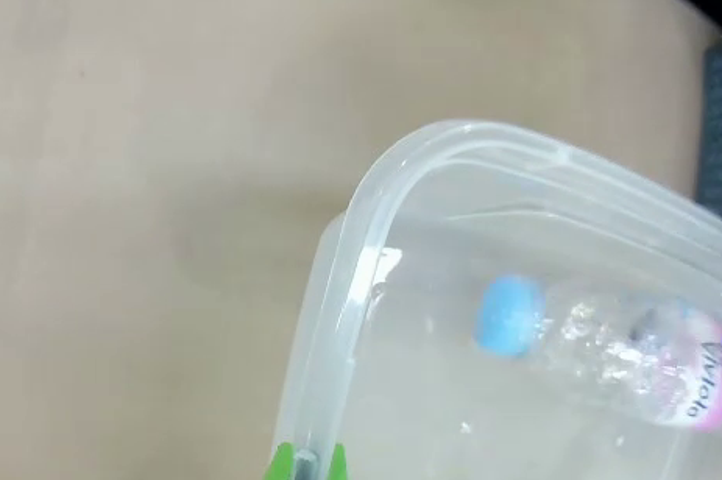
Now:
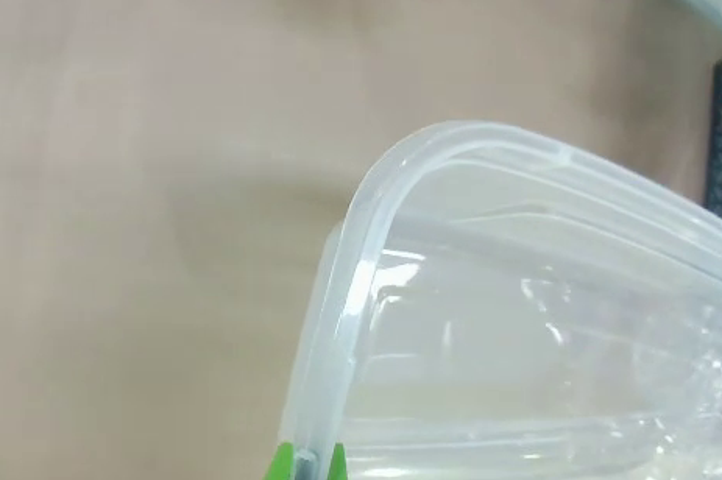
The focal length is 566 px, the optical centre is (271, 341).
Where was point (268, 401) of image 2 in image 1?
[261, 375]
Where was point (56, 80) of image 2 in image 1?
[55, 60]
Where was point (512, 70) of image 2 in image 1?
[501, 54]
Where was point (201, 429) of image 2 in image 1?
[194, 403]
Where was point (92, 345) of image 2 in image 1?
[87, 318]
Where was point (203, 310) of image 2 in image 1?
[196, 285]
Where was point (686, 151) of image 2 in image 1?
[675, 137]
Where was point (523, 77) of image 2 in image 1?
[511, 61]
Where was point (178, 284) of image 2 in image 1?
[172, 259]
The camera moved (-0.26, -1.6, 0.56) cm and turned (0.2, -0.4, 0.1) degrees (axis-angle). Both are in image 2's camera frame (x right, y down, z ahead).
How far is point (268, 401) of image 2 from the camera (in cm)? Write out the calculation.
In image 1: (261, 375)
Lens distortion: small
With the camera's turn undone = (261, 375) rotated by (-0.2, 0.4, -0.1) degrees = (265, 377)
Parallax in y = 377 − 401 = -24 px
Pixels from centre = 377 − 341 = 36 px
Depth = (focal length × move down − pixels from centre × move ahead) ÷ parallax = (566 × (-1.6) − 36 × 0.56) ÷ (-24) = (-905.6 − 20.16) ÷ (-24) = -925.76 ÷ (-24) = 38.6 cm
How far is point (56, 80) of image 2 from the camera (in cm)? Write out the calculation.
In image 1: (55, 60)
Lens distortion: too large to triangulate
Estimated depth ≈ 31.4 cm
